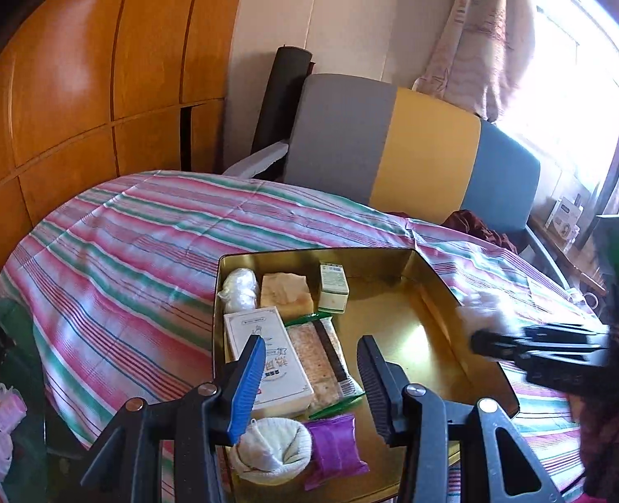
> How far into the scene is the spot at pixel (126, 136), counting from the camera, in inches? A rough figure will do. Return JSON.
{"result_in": 26}
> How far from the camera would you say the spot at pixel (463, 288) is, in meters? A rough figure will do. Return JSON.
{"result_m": 0.38}
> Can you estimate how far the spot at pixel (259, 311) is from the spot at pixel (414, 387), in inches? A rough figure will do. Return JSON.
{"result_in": 7}
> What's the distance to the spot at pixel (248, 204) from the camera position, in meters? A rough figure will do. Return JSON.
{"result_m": 0.50}
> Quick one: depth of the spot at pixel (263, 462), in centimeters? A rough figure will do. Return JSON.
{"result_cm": 10}
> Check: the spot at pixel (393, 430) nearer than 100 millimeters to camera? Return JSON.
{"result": true}
